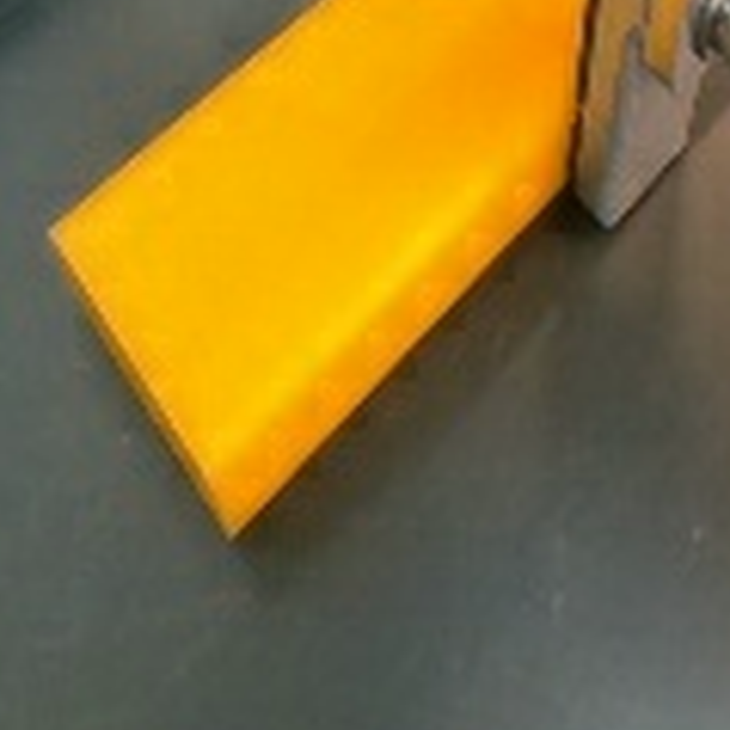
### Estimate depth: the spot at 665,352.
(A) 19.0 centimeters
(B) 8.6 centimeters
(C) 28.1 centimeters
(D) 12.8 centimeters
D

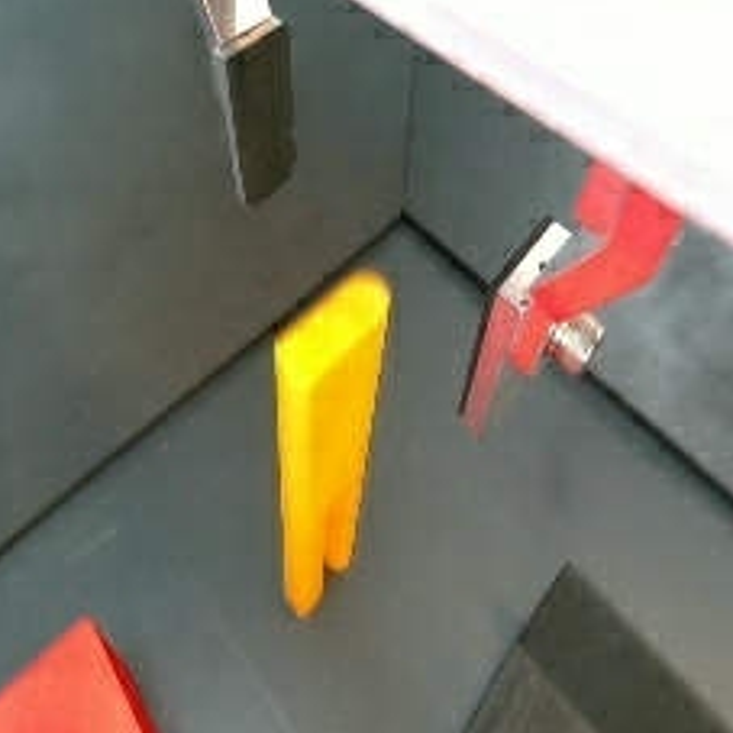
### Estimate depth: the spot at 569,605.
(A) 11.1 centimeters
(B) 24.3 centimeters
B

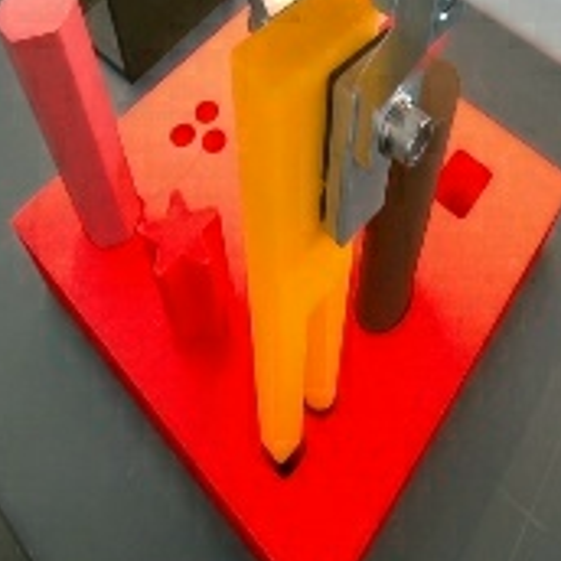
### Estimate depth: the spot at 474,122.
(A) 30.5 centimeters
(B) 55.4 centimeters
A

